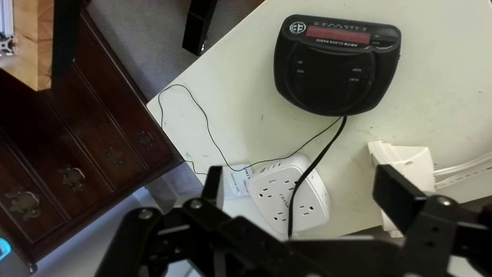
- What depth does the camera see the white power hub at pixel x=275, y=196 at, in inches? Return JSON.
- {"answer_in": 16.5}
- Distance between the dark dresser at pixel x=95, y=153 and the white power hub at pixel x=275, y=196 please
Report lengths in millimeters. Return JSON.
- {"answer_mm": 1004}
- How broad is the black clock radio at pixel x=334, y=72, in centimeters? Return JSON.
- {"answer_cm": 13.4}
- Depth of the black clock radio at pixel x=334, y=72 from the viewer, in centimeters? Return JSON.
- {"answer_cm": 31.2}
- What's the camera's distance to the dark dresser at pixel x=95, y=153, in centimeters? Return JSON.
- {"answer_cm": 116.7}
